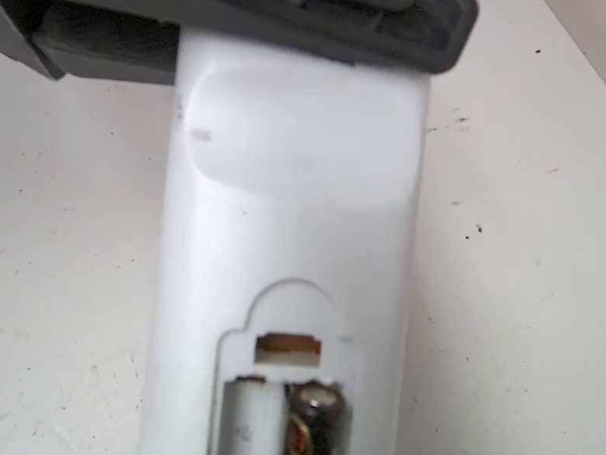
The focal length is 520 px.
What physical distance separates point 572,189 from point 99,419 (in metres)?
0.385

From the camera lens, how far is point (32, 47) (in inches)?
4.27

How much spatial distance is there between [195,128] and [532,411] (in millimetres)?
297

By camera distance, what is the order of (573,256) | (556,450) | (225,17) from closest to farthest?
(225,17) → (556,450) → (573,256)

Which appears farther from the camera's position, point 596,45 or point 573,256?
point 596,45

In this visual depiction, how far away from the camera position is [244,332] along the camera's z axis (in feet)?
0.305

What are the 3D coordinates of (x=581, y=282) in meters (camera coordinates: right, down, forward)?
(0.207, 0.038, 0.379)

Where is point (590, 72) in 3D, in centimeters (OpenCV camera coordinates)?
(29.7, -14.9, 52.8)

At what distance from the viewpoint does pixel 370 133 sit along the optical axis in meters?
0.098

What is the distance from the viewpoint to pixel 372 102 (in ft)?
0.323

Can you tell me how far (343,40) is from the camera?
8.9 cm

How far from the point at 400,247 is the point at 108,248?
21.6 centimetres

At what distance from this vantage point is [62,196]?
0.932 feet

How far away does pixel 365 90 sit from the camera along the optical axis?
3.87 inches

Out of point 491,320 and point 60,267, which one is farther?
point 491,320

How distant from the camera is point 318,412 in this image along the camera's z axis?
9.1 centimetres

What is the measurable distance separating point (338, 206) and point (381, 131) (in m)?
0.016

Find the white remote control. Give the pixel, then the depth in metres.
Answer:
(297, 195), 0.095 metres
